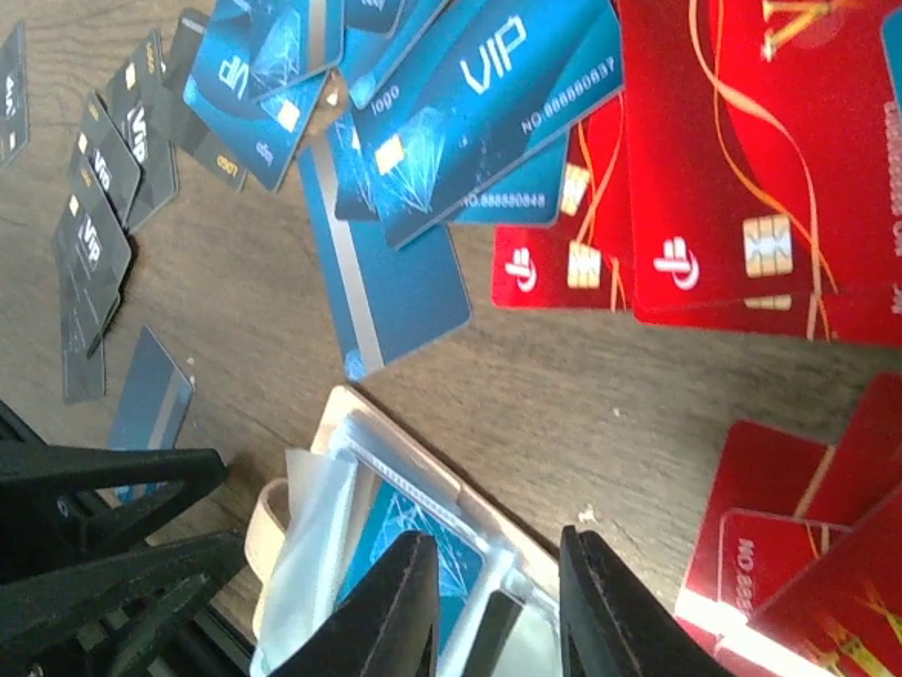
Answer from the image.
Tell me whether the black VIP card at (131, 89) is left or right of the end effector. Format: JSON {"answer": "left"}
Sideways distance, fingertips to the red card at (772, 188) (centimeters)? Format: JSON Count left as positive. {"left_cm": -5.4}
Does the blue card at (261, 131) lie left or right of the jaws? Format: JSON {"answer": "left"}
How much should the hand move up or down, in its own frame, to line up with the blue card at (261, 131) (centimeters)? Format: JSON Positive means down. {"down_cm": -5.1}
